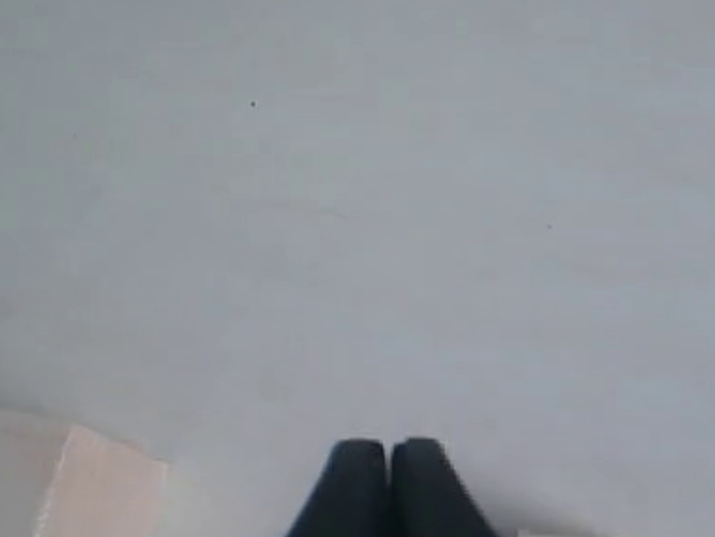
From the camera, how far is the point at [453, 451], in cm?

about 34.0 cm

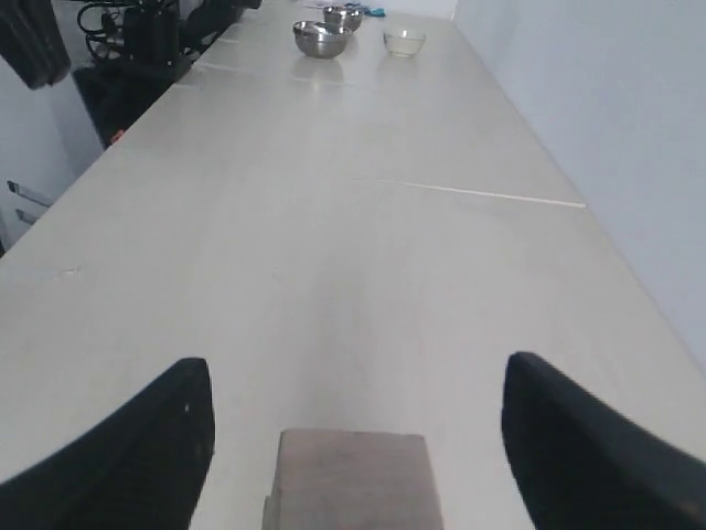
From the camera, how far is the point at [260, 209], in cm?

about 69.4 cm

